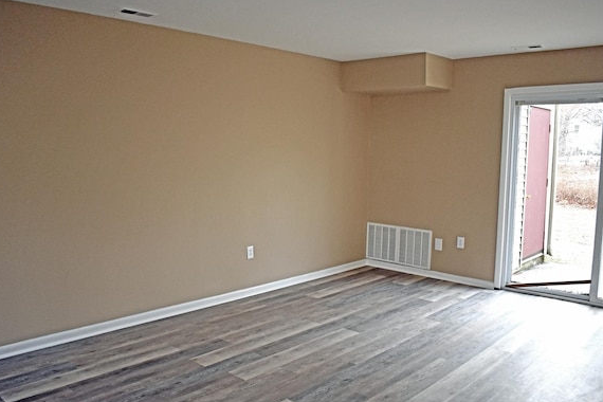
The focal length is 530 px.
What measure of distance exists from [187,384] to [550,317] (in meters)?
3.18

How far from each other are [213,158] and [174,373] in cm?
199

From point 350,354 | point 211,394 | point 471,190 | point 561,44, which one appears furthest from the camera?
point 471,190

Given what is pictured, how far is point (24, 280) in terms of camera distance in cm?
364

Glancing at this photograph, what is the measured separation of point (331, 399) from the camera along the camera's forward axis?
123 inches

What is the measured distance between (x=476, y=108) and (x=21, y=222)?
4.31 metres

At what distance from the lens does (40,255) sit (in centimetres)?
370

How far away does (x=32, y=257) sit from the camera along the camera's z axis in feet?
12.0

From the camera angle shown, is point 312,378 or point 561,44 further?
point 561,44

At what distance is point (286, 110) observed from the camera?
5.37 metres

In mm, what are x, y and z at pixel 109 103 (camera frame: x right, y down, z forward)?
(-1442, -734, 3994)

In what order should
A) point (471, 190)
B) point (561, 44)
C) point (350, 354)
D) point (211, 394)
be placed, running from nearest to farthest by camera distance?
point (211, 394)
point (350, 354)
point (561, 44)
point (471, 190)

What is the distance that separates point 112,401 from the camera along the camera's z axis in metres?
3.04

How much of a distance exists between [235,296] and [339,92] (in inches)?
99.5

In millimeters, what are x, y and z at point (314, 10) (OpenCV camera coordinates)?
(88, -1279, 3601)

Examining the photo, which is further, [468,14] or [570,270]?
[570,270]

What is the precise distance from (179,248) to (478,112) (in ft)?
10.8

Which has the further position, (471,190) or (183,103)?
(471,190)

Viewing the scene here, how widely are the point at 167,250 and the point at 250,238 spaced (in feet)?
3.04

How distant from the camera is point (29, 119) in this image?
359 centimetres

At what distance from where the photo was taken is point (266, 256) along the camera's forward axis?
5.31 meters

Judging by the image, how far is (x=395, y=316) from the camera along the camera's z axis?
15.2 ft

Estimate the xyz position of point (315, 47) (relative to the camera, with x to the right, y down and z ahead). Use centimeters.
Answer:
(13, -144, 503)
